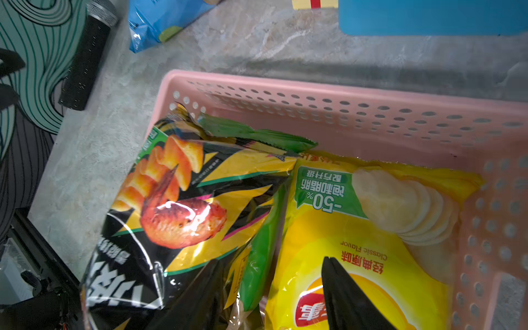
With the gripper as reference, the pink basket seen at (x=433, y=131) sits to the right.
For the fingers to line up with the yellow bag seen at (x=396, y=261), the hand should shift 86 millimetres right.
Measured in the wrist cam image, the pink basket's vertical distance from the end effector's aim line is 41 millimetres up.
Depth-wise, along the approach, the yellow bag lies in front of the fingers by 22 millimetres.
